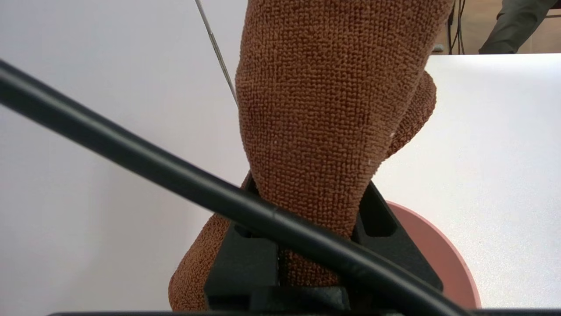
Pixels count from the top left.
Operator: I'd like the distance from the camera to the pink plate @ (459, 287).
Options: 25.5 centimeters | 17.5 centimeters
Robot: 17.5 centimeters
